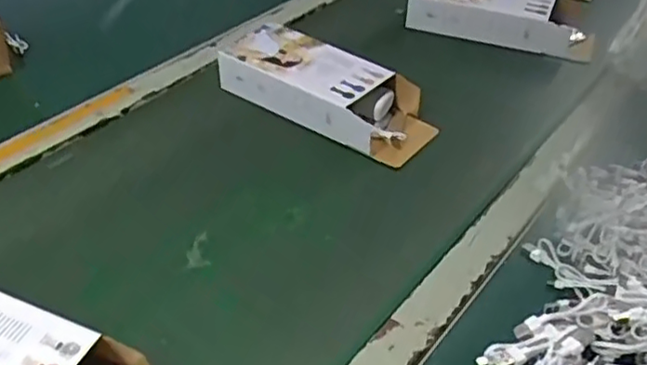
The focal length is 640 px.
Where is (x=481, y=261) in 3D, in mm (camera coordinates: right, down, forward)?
(141, 70, 568)

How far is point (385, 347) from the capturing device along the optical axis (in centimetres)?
49.5

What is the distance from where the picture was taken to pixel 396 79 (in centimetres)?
71.2

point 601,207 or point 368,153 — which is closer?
point 601,207

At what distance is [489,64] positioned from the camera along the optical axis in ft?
2.831

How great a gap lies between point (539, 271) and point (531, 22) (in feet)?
1.366

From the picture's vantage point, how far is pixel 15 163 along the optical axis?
2.125ft

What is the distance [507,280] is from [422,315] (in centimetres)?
8.5

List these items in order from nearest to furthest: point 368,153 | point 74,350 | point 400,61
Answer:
point 74,350
point 368,153
point 400,61

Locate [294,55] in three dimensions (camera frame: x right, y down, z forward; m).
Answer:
(-0.034, -0.146, 0.735)

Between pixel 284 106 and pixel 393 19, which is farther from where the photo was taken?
pixel 393 19

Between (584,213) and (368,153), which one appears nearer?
(584,213)

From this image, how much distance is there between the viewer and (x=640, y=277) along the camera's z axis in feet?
1.699

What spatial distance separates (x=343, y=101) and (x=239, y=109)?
0.151 metres

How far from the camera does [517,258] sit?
22.12 inches

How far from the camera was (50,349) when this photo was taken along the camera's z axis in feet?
1.421

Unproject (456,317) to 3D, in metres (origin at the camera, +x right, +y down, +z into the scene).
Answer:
(0.108, 0.110, 0.517)

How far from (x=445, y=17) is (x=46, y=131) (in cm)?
52.7

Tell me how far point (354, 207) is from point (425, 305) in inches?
7.68

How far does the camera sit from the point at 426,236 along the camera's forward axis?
0.679 m

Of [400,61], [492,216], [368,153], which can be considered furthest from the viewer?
[400,61]

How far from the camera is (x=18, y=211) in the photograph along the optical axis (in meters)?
0.636

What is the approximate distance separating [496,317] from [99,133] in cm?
46.7
